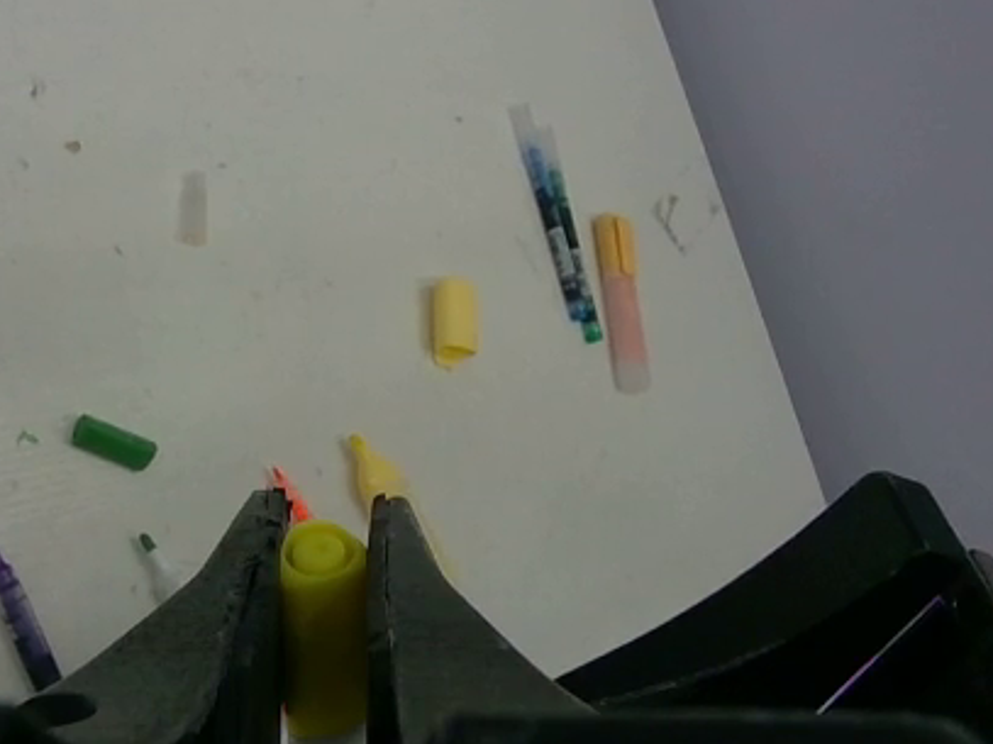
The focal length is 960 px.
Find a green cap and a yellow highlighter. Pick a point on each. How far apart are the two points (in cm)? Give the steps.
Green cap: at (111, 442), depth ≈ 36.1 cm
Yellow highlighter: at (616, 235), depth ≈ 61.6 cm
Offset in the image plane ≈ 27.2 cm
Depth offset = 61.6 − 36.1 = 25.5 cm
Total distance = √(offset in the image plane² + depth offset²) = √(27.2² + 25.5²) = 37.3 cm
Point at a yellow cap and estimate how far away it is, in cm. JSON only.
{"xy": [323, 557], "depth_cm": 12.0}
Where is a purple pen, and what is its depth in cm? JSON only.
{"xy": [8, 593], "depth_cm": 32.3}
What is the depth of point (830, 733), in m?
0.034
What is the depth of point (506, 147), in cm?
58.8
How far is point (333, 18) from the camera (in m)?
0.520
